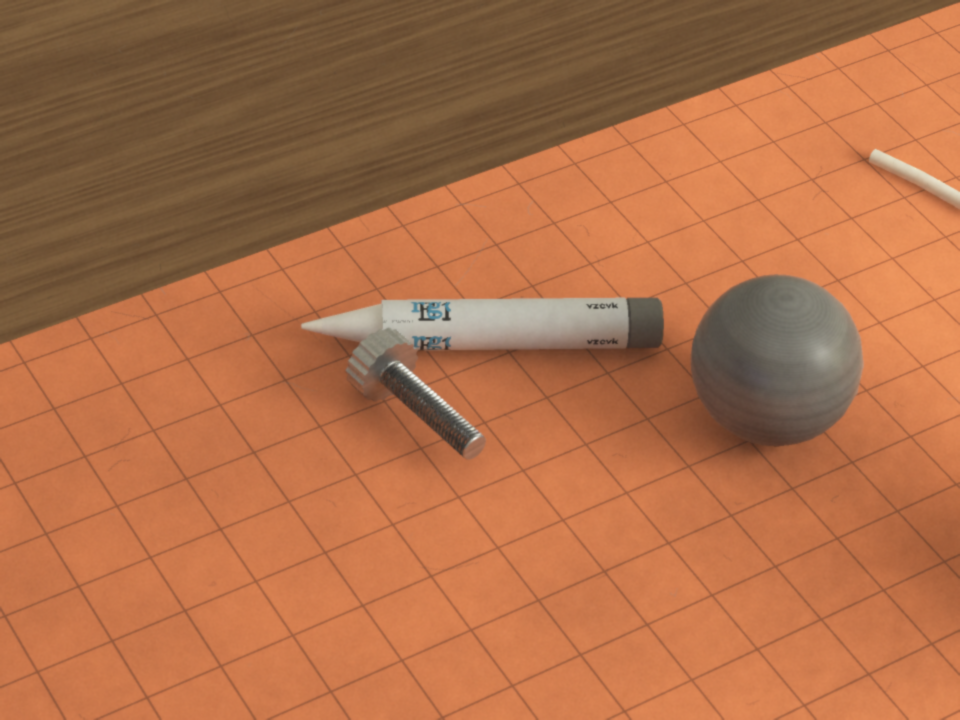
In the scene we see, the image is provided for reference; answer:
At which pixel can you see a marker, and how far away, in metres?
(507, 323), 0.845 metres

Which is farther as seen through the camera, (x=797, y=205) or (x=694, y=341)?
(x=797, y=205)

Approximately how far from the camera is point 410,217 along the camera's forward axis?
904mm

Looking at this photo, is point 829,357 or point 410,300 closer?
point 829,357

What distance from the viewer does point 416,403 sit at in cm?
81.7

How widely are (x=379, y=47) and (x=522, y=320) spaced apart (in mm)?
1173

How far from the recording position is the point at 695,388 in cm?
82.2

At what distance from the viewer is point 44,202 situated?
72.46 inches

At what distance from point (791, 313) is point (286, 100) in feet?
3.89

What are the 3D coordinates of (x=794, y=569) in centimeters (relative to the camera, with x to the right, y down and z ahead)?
(10.1, 6.7, 79.3)

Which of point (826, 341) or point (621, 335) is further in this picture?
point (621, 335)

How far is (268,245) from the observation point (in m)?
1.82

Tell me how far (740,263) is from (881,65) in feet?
0.44

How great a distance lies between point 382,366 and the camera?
32.49 inches

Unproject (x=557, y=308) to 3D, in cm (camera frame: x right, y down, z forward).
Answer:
(2.7, -1.8, 84.8)

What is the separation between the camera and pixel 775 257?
2.944 feet

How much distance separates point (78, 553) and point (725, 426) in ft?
0.70

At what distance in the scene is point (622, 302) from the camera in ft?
2.79
